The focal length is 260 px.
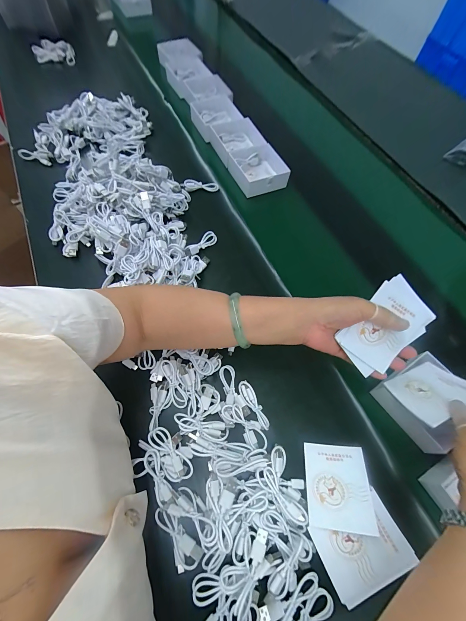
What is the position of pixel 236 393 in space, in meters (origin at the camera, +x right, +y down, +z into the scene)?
(0.004, 0.119, 0.348)

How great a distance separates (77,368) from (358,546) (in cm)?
34.5

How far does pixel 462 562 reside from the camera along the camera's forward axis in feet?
0.670

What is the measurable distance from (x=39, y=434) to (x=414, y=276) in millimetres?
1007

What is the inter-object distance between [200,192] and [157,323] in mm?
367

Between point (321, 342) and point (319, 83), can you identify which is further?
point (319, 83)

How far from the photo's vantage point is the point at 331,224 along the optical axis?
3.365ft

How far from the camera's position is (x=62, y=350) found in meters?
0.175

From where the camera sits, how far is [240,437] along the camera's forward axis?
327 millimetres

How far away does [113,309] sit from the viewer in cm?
25.4

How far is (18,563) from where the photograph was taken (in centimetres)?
12.8

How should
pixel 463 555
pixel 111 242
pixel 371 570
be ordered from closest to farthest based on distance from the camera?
1. pixel 463 555
2. pixel 371 570
3. pixel 111 242

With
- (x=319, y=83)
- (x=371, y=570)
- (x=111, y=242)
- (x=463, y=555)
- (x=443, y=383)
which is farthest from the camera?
(x=319, y=83)

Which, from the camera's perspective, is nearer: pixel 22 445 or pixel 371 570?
pixel 22 445

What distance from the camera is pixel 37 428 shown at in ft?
0.534

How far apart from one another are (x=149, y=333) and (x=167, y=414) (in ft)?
0.425

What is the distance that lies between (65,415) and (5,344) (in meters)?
0.072

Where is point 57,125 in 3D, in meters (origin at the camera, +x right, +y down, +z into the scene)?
(-0.401, -0.413, 0.595)

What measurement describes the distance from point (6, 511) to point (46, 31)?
1.253 meters

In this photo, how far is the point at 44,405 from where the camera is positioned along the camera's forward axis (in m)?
0.170

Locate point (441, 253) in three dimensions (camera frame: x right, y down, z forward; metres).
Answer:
(0.593, -0.154, 0.785)

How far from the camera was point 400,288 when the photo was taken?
32.3 centimetres

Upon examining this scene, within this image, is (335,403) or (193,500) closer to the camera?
(193,500)
